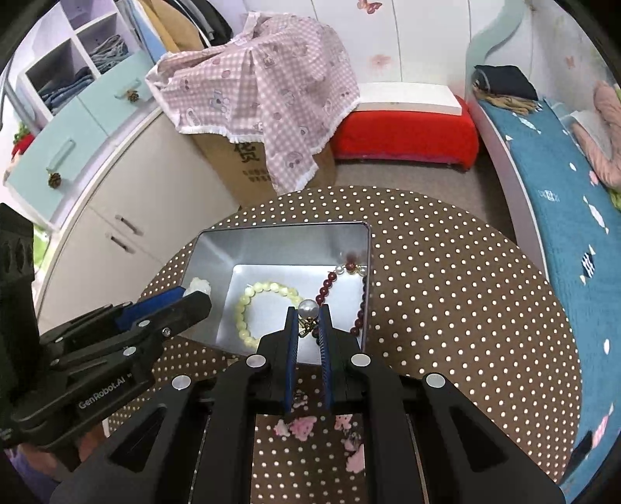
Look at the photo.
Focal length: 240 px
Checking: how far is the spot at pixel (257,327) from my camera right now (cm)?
20.7
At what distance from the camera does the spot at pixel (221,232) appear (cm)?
19.1
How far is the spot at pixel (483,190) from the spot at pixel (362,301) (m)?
1.252
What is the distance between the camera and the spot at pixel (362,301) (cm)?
19.7
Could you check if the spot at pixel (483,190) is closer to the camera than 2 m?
yep
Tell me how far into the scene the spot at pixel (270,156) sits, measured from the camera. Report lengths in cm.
67.4
